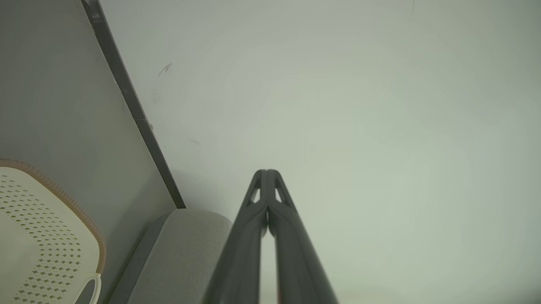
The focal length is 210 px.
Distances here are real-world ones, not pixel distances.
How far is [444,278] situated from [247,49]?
66.78 inches

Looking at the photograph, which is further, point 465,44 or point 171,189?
point 171,189

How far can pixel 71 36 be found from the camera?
20.08 inches

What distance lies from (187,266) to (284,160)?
1.568ft

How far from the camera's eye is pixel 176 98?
70.8cm

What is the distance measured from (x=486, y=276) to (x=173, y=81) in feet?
6.642

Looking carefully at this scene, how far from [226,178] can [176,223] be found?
25.9 cm

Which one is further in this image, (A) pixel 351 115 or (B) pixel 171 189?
(B) pixel 171 189

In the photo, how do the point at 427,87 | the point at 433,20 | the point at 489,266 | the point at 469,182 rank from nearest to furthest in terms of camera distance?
1. the point at 433,20
2. the point at 427,87
3. the point at 469,182
4. the point at 489,266

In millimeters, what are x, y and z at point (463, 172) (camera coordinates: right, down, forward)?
(771, 102, 793)

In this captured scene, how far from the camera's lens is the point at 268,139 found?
77.8 centimetres

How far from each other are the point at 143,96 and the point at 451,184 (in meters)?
1.242

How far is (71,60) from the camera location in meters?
0.514

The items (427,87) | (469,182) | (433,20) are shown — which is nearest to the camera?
(433,20)

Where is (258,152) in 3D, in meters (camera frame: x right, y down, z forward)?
(-0.044, 0.022, 0.811)

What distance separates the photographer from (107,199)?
627 mm

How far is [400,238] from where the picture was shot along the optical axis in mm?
1038

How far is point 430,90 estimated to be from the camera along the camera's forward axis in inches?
25.09

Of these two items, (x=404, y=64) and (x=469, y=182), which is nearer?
(x=404, y=64)

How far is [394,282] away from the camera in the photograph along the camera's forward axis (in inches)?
49.97

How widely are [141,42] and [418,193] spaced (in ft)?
3.857

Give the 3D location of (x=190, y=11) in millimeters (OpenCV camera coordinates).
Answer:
(-224, -383, 568)

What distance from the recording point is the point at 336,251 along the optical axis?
112.6 centimetres
